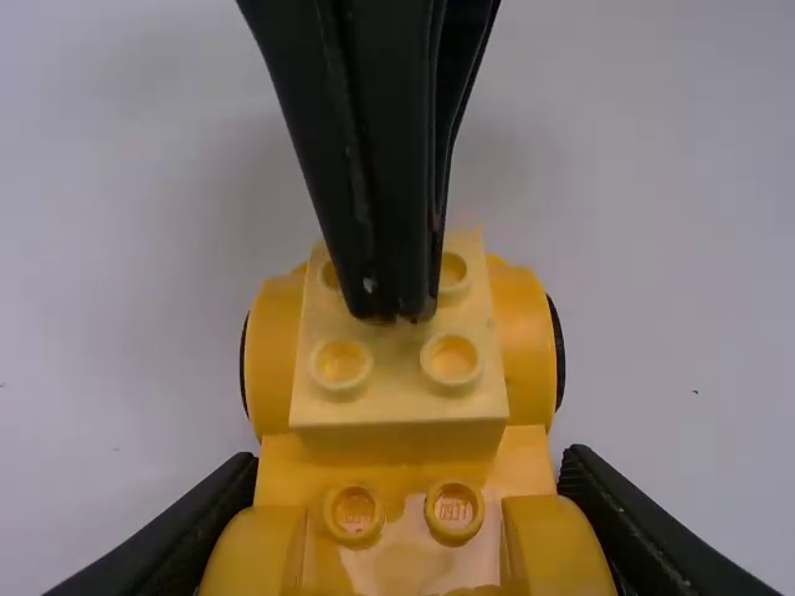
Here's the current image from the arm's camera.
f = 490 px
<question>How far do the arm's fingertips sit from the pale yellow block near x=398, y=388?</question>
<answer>Roughly 3.4 cm.</answer>
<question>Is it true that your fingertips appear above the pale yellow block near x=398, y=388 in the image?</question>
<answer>No.</answer>
